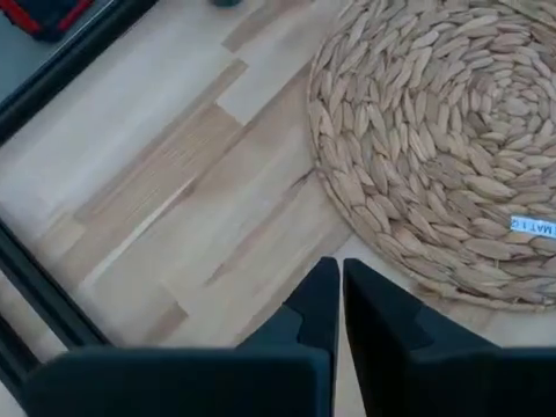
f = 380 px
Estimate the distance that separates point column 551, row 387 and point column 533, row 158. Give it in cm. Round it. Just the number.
34

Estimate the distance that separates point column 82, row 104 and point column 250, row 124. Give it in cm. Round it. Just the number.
18

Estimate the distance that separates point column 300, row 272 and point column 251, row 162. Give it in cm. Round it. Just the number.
11

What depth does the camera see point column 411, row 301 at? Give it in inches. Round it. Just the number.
3

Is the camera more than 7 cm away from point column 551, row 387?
No

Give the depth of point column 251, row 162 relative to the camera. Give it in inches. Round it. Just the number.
14

